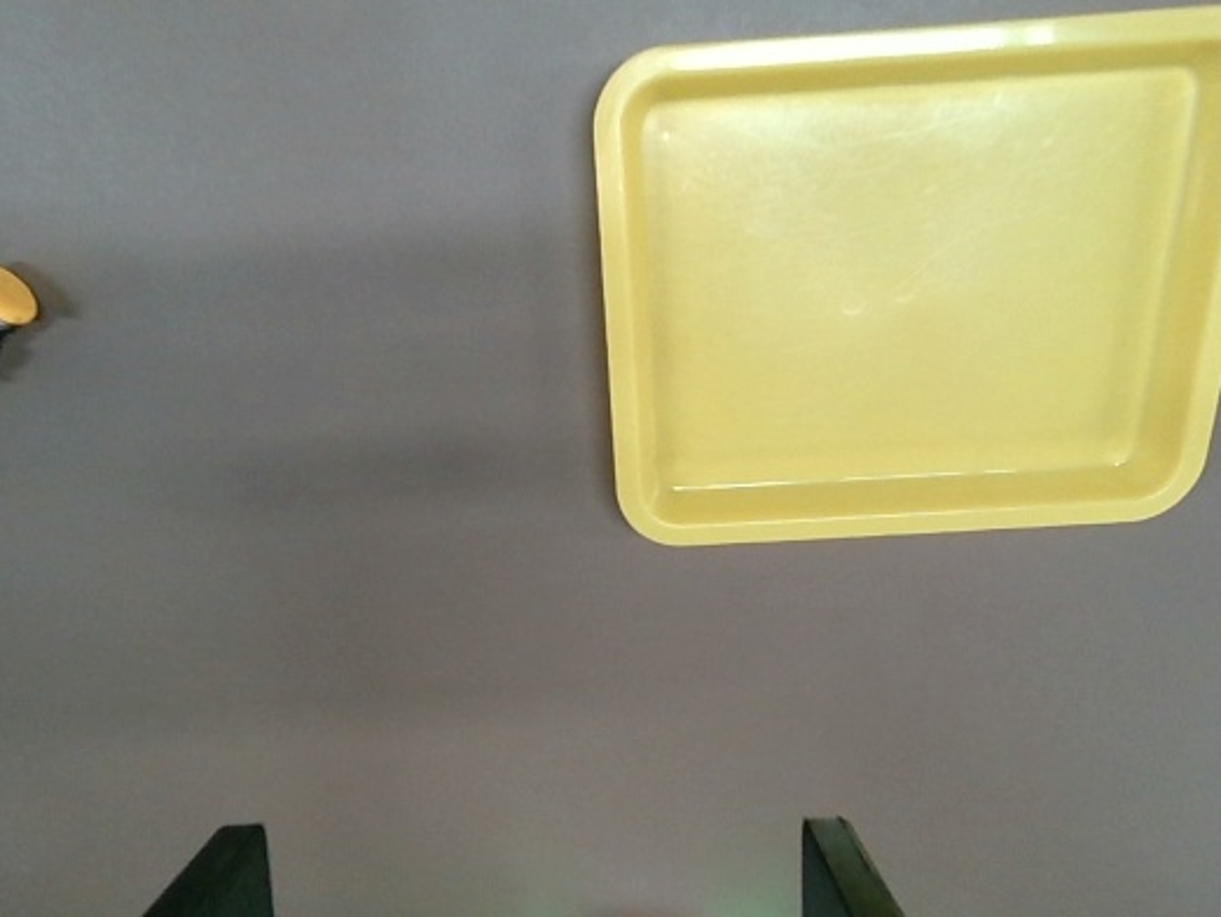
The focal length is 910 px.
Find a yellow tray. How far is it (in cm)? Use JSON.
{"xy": [922, 270], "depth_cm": 49.3}
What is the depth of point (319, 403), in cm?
52.9
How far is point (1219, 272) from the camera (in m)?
0.463
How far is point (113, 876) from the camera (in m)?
0.673
